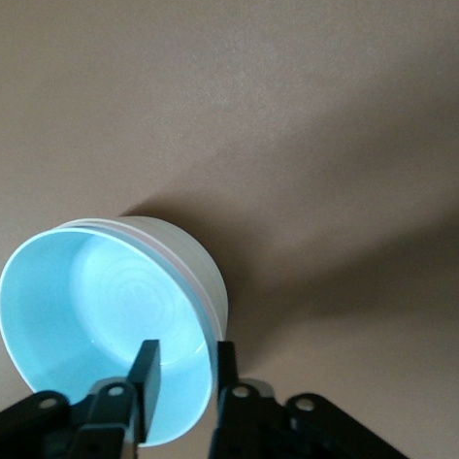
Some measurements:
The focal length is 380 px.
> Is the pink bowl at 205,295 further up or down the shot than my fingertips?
up
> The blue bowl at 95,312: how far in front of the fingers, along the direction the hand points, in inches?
2.4
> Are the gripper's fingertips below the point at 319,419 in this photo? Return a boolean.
false
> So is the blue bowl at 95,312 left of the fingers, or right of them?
left
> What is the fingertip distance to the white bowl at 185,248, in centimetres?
5.4
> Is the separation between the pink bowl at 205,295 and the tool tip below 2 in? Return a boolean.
true
